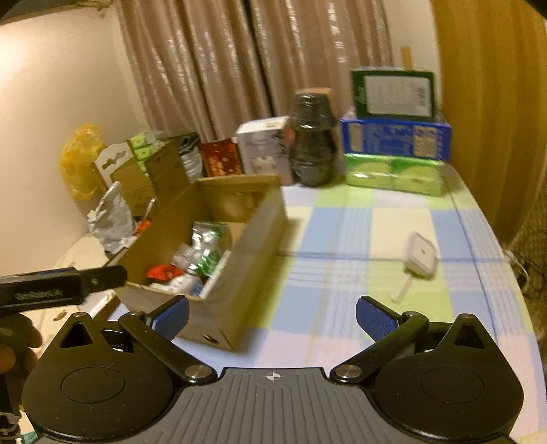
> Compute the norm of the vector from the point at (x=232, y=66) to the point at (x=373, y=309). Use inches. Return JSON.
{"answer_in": 68.3}
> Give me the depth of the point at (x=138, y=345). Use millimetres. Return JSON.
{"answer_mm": 67}
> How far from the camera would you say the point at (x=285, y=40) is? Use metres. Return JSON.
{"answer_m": 1.242}
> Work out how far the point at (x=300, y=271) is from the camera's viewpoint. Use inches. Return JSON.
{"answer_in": 18.6}
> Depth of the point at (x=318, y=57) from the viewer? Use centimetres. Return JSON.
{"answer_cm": 125.4}
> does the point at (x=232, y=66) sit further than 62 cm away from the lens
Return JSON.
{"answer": true}
